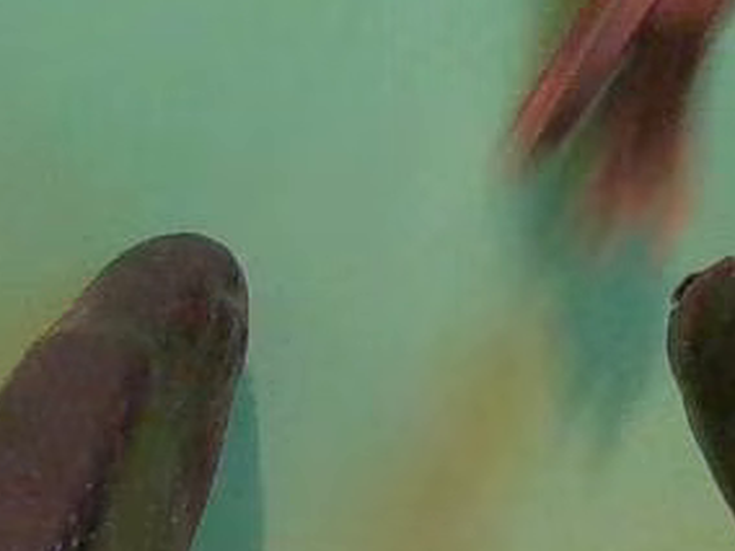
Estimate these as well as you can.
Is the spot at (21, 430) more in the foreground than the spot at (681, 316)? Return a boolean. True
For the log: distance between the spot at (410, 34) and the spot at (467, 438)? Roughly 56 mm in a straight line.
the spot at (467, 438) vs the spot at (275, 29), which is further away The spot at (467, 438) is the more distant one.
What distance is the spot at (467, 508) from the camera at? Around 150 mm.
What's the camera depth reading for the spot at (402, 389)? It's about 138 mm away.
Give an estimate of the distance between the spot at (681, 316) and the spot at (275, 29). My estimate is 52 mm.
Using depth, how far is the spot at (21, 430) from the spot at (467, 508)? My estimate is 92 mm.
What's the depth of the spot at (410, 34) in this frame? It's 122 mm away.
